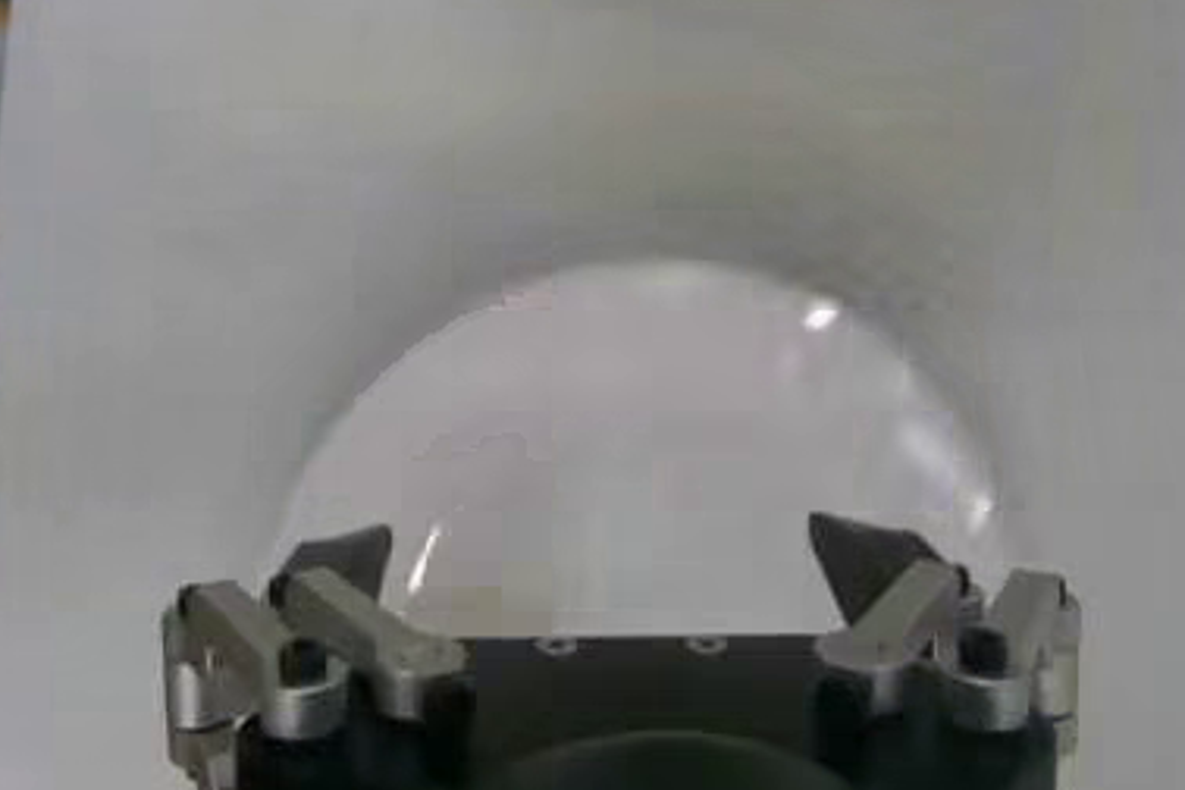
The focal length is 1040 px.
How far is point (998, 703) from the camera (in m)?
0.147
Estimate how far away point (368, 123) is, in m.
0.408
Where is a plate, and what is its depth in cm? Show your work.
Position in the image: (647, 415)
Edge pixels: (316, 453), (968, 445)
Size in pixels = √((968 - 316)² + (453 - 445)²) = 652 px
Physical size ≈ 26.6 cm
Depth = focal length · physical size / size in pixels = 1040 · 26.6 / 652 = 42.4 cm
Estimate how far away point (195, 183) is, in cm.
39.5
